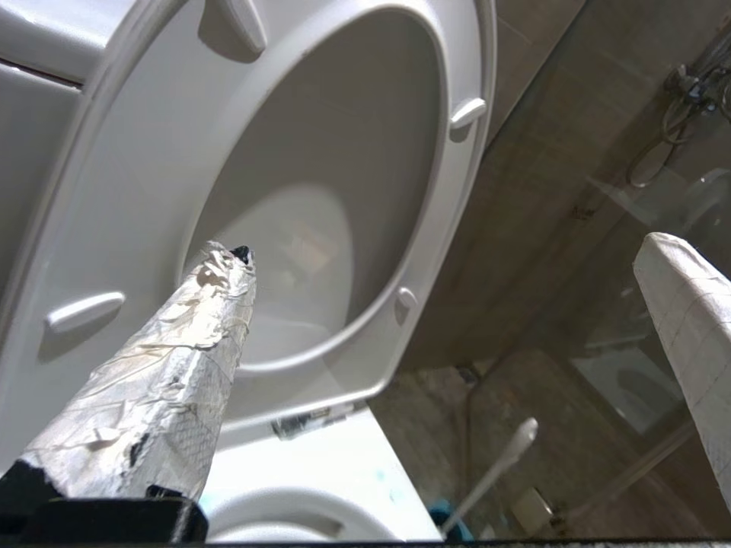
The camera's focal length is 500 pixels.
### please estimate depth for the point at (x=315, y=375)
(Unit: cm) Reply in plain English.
From where the picture was taken, the point at (x=315, y=375) is about 48.8 cm away.

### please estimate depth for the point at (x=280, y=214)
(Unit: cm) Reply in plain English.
From where the picture was taken, the point at (x=280, y=214) is about 41.3 cm away.

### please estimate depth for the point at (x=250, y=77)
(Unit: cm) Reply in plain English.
From where the picture was taken, the point at (x=250, y=77) is about 28.8 cm away.

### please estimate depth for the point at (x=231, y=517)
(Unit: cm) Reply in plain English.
From where the picture was taken, the point at (x=231, y=517) is about 41.9 cm away.

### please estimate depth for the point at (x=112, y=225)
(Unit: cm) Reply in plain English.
From where the picture was taken, the point at (x=112, y=225) is about 28.7 cm away.

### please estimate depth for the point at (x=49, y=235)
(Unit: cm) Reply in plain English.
From where the picture was taken, the point at (x=49, y=235) is about 26.9 cm away.

